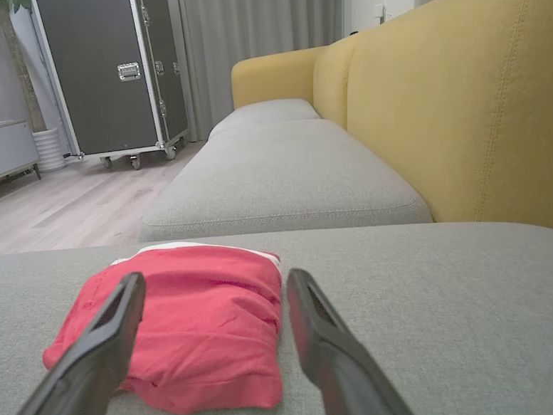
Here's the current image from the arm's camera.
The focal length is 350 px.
camera to pixel <77, 67> distance pls -> about 242.2 centimeters
Pixel <41, 118> is how far from pixel <181, 353>? -> about 361.1 centimeters
depth of pixel <181, 353> -> about 19.4 centimeters
Work out how far pixel <314, 227> is from the camera's viewpoint. -> about 65.1 centimeters
